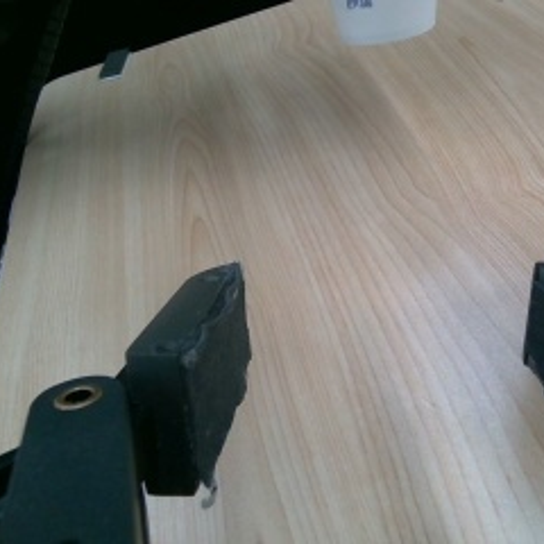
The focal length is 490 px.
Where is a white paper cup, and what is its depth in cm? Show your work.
Pixel: (386, 28)
Edges: (338, 22), (434, 22)
Apparent span = 434 - 338 = 96 px
Real span ~ 5.0 cm
Depth = focal length * real span / apparent span = 490 * 5.0 / 96 = 25.5 cm
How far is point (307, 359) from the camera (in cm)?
22.5
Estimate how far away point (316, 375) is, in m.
0.220
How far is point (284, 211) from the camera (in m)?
0.289
